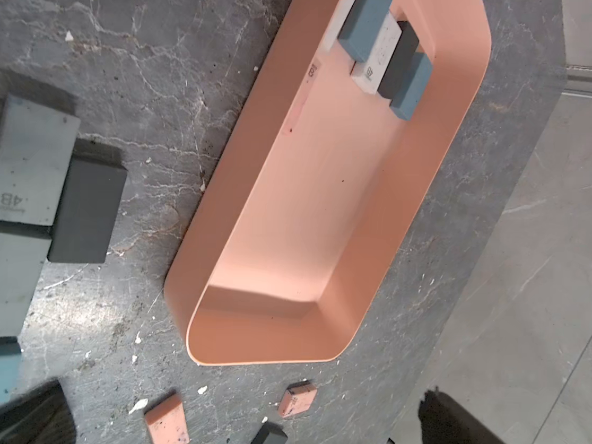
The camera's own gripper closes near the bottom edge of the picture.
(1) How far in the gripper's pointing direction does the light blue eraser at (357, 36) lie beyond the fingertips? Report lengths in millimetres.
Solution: 184
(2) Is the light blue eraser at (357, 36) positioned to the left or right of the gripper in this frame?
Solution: right
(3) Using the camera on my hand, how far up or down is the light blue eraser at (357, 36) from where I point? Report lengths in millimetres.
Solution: up: 81
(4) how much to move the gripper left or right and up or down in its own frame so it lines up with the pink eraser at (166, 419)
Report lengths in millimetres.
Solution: left: 54, down: 132
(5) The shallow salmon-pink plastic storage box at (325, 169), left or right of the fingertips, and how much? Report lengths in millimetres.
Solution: right: 57
